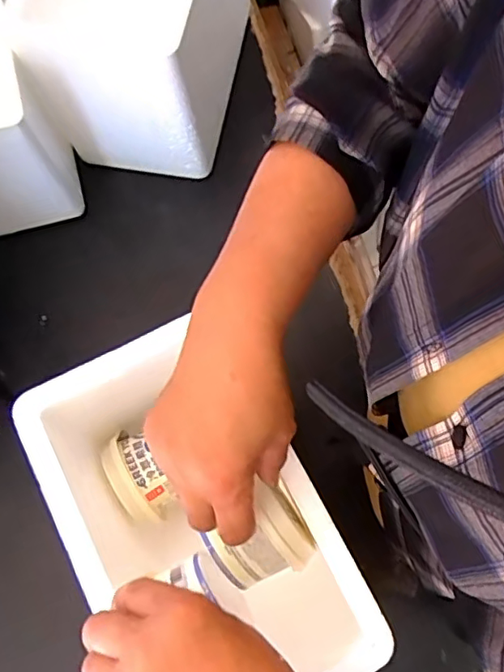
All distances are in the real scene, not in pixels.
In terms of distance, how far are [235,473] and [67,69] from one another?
0.504 metres

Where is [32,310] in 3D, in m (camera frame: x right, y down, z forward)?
(-0.235, -0.023, 0.659)

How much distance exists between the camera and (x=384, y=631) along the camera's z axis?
34.4 centimetres

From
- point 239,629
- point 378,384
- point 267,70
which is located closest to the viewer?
point 239,629

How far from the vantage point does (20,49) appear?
23.16 inches

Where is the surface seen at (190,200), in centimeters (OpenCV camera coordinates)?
(-6.6, -15.6, 69.6)

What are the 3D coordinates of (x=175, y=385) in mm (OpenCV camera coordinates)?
(-43, 32, 343)

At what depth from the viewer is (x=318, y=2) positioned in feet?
2.716

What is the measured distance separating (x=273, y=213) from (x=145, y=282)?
37.0 cm

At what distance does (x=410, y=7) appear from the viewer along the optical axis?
1.014 feet

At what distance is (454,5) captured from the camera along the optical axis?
287 millimetres

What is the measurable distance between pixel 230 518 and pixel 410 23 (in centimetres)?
29.4

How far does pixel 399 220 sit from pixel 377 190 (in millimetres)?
28

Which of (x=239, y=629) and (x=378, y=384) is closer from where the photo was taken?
(x=239, y=629)

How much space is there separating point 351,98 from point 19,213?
0.444 metres

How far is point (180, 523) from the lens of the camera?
1.682 feet

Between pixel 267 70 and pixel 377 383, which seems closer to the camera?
pixel 377 383

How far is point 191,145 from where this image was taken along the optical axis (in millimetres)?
640

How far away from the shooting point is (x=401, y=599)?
0.500m

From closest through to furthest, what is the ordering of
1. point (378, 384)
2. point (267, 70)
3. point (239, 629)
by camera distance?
point (239, 629)
point (378, 384)
point (267, 70)

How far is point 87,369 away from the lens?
1.418ft

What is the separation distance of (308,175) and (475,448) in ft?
0.631
